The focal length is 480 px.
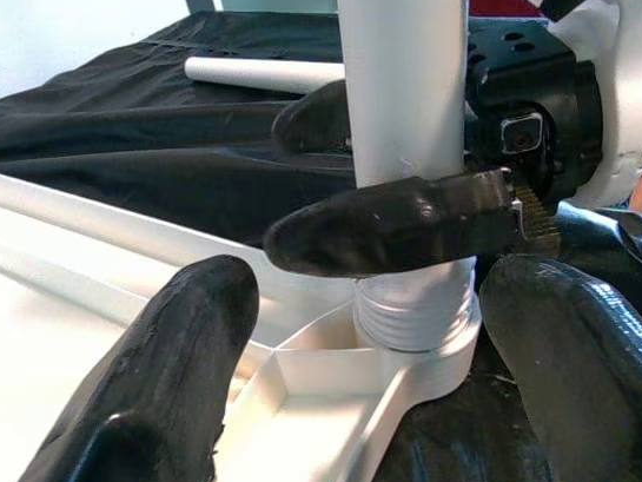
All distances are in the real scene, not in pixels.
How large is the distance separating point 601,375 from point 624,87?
0.10 metres

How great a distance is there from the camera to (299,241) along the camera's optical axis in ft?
0.43

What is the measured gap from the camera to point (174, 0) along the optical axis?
2.716 ft

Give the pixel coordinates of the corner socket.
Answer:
[443, 375]

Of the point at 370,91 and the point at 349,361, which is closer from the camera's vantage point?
the point at 370,91

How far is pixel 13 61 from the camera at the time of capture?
0.62m

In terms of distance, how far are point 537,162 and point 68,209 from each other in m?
0.28

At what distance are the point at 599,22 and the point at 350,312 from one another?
0.14 meters

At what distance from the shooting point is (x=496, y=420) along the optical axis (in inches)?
7.78

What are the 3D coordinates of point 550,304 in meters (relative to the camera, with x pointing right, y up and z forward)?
(0.037, -0.010, 0.076)

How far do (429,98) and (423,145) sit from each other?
0.01 meters

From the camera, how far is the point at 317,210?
131 millimetres

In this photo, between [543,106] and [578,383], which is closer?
[578,383]

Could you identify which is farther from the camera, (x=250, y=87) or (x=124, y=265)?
(x=250, y=87)

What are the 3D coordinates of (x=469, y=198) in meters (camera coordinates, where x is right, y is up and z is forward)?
(0.040, 0.011, 0.127)

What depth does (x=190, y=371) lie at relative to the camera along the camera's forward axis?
0.221 feet

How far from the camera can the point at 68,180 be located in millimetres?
341

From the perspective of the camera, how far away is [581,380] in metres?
0.07
